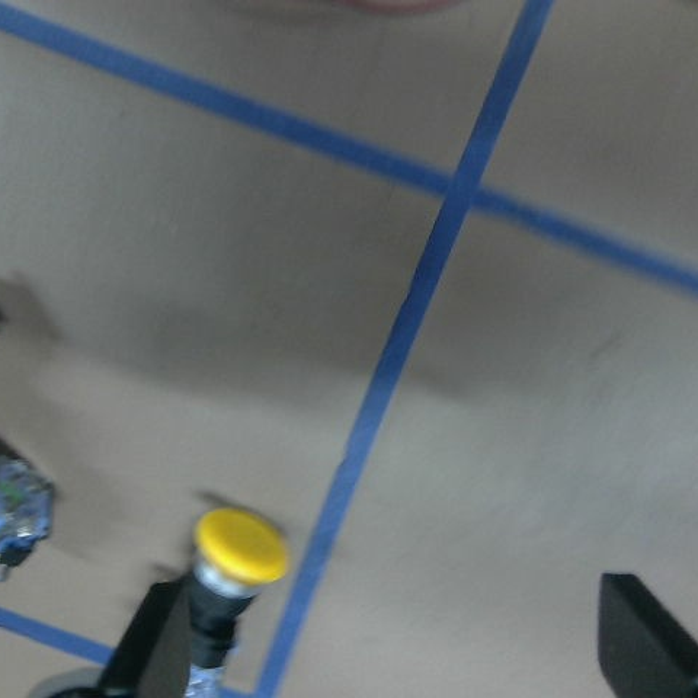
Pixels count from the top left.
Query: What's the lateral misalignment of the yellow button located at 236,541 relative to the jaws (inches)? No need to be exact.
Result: left by 2 inches
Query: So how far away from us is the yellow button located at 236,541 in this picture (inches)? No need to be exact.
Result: 11 inches
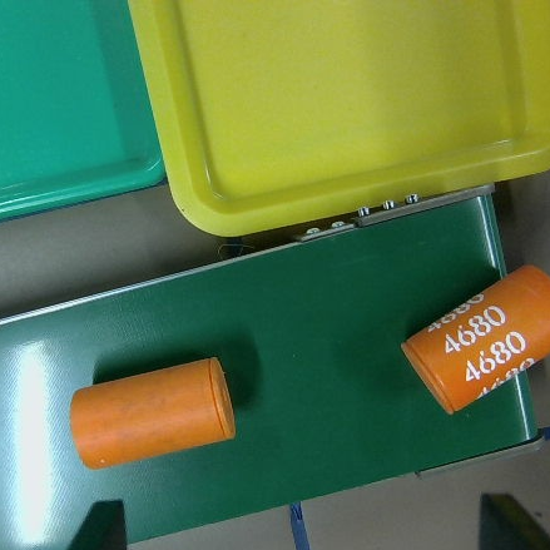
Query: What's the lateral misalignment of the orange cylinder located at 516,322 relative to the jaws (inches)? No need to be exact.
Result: right by 5 inches
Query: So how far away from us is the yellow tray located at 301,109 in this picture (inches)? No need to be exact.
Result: 15 inches
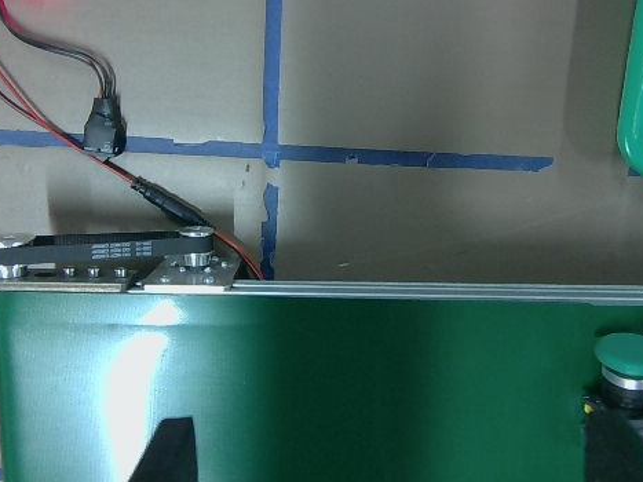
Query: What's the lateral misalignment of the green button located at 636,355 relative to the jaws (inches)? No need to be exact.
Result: right by 6 inches
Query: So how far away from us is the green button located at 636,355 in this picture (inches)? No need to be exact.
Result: 14 inches
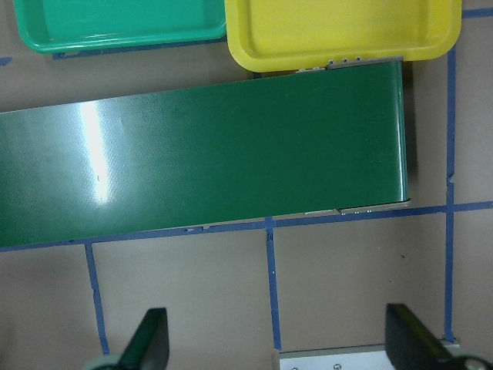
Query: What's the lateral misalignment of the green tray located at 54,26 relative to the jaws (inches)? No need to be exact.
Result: left by 10 inches
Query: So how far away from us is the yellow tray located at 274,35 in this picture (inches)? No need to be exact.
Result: 17 inches
